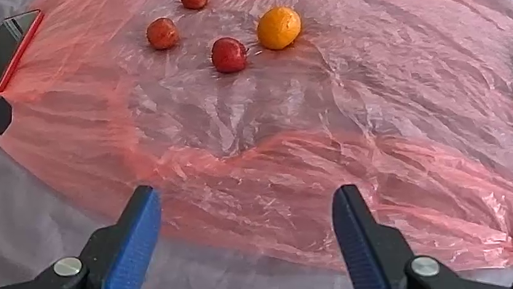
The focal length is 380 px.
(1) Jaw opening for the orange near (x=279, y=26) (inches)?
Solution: ~1.8 inches
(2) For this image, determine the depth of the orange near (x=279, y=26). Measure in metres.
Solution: ~0.359 metres
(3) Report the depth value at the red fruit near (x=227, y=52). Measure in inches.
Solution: ~13.5 inches
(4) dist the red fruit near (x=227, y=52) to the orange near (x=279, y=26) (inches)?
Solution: ~2.3 inches
